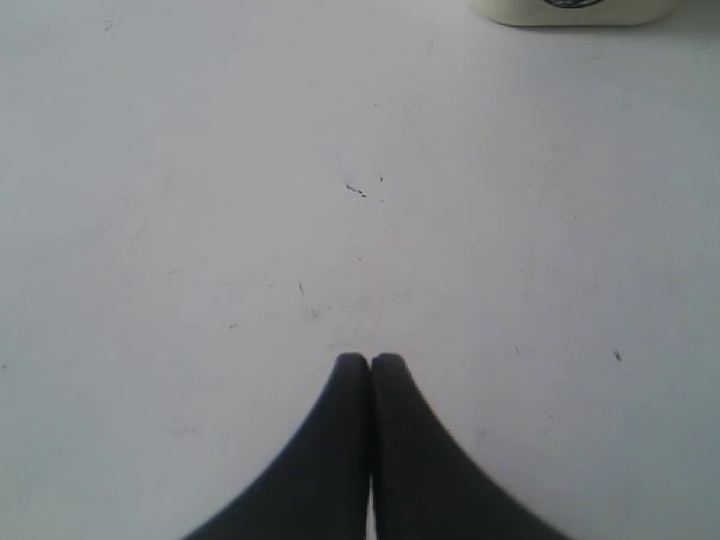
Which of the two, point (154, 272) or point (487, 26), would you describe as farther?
point (487, 26)

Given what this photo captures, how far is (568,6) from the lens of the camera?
0.441 meters

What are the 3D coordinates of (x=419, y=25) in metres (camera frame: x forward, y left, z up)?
(0.464, -0.047, 0.196)

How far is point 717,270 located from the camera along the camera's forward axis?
299 millimetres

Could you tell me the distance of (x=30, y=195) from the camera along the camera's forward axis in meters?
0.345

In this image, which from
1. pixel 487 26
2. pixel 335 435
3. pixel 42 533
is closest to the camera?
pixel 335 435

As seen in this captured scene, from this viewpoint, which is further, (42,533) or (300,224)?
(300,224)

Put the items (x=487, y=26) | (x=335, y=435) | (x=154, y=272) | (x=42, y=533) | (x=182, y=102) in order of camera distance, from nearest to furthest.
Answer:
(x=335, y=435) < (x=42, y=533) < (x=154, y=272) < (x=182, y=102) < (x=487, y=26)

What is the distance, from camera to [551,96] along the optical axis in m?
0.401

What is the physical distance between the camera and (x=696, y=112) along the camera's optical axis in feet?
1.263

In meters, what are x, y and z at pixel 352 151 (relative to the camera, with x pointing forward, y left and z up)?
(0.366, 0.005, 0.075)

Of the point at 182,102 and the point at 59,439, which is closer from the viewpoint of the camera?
the point at 59,439

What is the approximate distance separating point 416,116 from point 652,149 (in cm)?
14.7

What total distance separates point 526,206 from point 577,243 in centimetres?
3.6

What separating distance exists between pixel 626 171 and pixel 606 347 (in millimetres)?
134

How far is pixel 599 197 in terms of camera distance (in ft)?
1.097

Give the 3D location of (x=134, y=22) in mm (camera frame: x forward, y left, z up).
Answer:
(478, 185, 204)

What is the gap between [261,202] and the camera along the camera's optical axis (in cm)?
33.6

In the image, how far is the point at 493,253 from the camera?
0.307 m

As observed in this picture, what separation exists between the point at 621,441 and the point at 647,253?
111mm

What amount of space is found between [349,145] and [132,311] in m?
0.166

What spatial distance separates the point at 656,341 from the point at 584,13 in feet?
0.952

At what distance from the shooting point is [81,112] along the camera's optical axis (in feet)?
1.305
